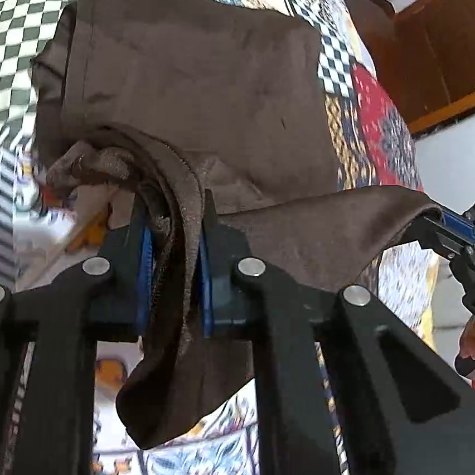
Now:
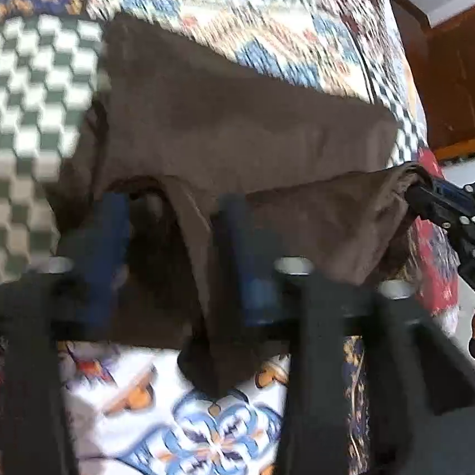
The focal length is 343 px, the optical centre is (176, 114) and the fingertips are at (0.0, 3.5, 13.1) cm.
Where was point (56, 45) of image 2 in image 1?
out of view
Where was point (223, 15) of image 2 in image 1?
out of view
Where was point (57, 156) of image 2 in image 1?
[37, 41]
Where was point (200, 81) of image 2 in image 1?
out of view
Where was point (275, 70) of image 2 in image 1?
out of view
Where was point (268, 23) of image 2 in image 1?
out of view
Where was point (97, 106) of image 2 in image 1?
[69, 8]
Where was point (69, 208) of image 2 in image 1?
[44, 70]
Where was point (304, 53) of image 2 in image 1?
out of view
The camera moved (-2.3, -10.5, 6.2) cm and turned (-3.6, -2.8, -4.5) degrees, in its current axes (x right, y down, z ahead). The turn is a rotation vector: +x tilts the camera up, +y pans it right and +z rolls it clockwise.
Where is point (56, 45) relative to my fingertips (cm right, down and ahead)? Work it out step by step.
In image 1: out of view, so can't triangulate
Estimated depth ≈ 22.0 cm
Right of the camera ≈ -8.2 cm
Down from the camera ≈ -4.7 cm
Offset = (right, down, depth) - fingertips = (-8.2, -4.7, 22.0) - (0.0, 3.5, 13.1) = (-8.2, -8.2, 8.9) cm
Between the fingers? no
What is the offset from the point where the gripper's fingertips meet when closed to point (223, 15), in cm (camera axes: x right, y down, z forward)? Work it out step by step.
In image 1: out of view, so can't triangulate
Estimated depth ≈ 27.8 cm
Right of the camera ≈ 3.9 cm
Down from the camera ≈ -8.3 cm
Offset = (right, down, depth) - fingertips = (3.9, -8.3, 27.8) - (0.0, 3.5, 13.1) = (3.9, -11.8, 14.7) cm
Between the fingers? no
